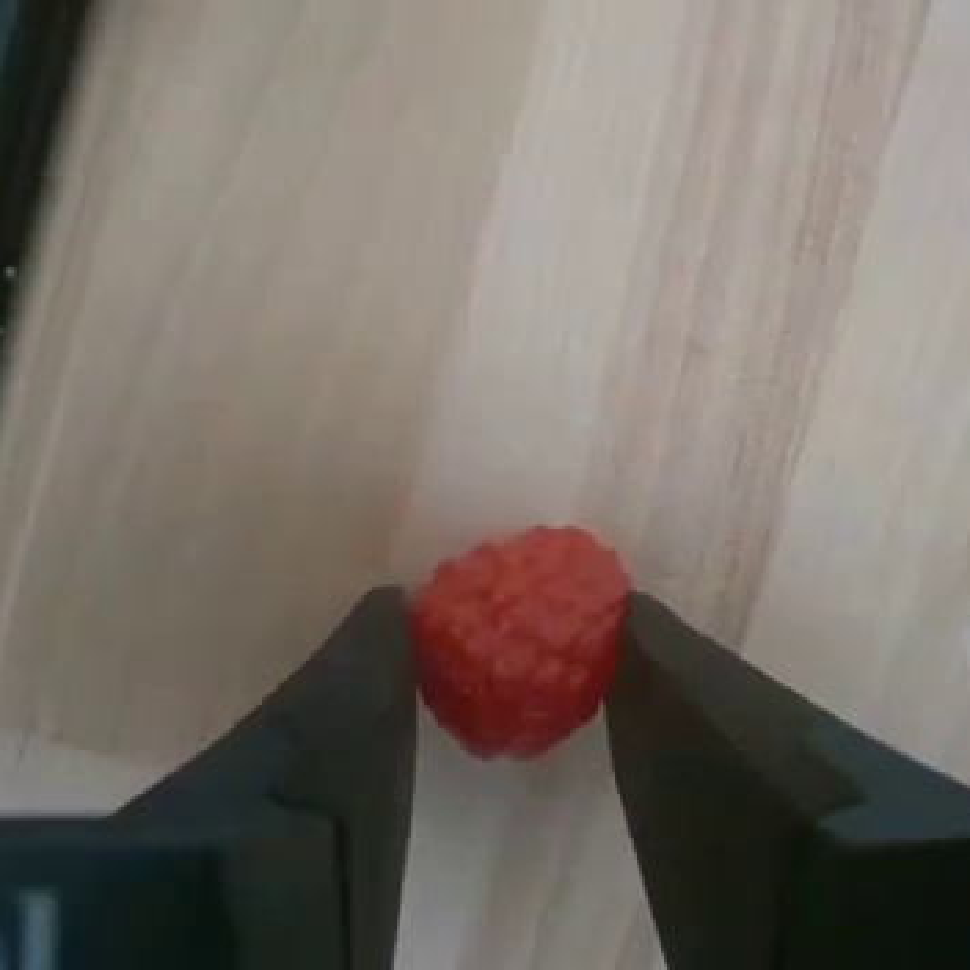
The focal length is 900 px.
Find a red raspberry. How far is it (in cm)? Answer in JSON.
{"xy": [519, 640], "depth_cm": 9.3}
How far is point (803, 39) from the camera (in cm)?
10.9
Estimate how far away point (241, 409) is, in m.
0.11
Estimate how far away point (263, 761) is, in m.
0.06
